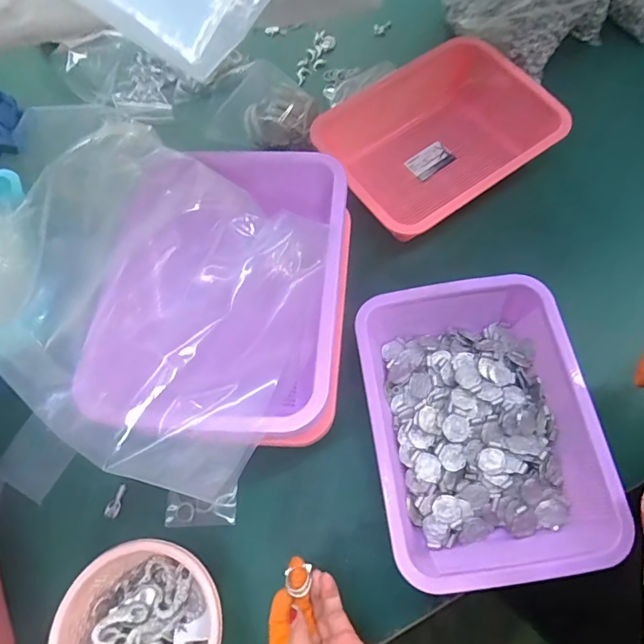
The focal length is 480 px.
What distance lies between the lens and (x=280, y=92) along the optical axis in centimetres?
70.7

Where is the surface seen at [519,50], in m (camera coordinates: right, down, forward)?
(0.325, -0.444, 0.774)

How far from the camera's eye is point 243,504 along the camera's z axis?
56.6cm

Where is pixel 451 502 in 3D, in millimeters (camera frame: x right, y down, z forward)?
(141, 196, 518)

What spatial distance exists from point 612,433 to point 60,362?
0.60m

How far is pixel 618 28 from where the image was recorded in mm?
827

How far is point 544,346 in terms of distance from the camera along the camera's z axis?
0.54m

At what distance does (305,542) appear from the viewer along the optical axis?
1.821 feet

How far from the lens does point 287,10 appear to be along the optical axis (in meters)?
0.26

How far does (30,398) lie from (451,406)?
0.40 metres

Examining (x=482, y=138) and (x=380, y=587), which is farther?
(x=482, y=138)

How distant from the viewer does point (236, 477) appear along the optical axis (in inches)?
22.37

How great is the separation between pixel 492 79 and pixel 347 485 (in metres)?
0.64

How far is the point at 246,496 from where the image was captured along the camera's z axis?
567 mm

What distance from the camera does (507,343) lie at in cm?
57.9

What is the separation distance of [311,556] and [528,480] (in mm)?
256

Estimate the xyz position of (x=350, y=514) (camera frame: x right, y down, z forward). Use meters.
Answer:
(0.034, 0.219, 0.547)

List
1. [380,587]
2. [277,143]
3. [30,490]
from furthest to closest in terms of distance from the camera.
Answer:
[277,143], [30,490], [380,587]

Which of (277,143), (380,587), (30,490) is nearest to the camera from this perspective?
(380,587)

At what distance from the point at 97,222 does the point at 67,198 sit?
3.8 centimetres

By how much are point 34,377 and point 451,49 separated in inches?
27.32

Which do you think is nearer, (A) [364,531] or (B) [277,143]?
(A) [364,531]

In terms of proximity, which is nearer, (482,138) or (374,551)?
(374,551)
